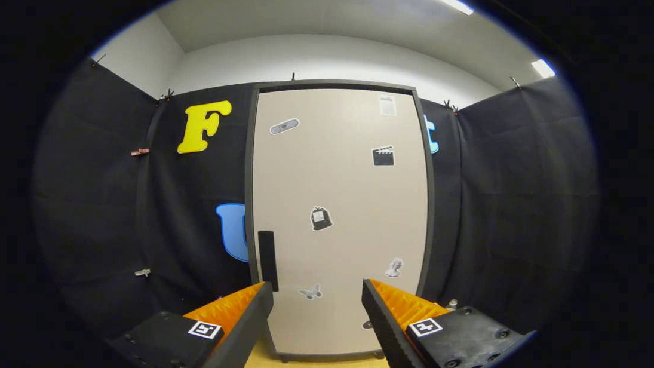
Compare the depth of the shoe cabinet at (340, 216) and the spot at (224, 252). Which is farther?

the spot at (224, 252)

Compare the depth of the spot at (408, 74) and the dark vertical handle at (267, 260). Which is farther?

the spot at (408, 74)

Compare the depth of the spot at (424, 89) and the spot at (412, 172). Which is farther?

the spot at (424, 89)

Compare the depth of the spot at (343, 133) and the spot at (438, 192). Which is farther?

the spot at (438, 192)

